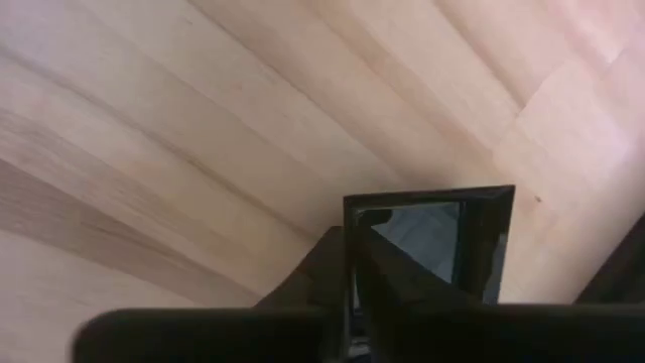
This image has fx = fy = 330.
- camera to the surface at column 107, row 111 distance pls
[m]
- Estimated at 0.093 m.
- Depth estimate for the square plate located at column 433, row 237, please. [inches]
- The depth is 5.0 in.
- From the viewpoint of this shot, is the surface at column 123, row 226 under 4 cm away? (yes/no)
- No
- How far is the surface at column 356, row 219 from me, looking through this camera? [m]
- About 0.114 m from the camera.
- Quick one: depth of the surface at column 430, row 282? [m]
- 0.068 m or so.
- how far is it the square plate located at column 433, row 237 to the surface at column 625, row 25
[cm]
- approx 11.3 cm
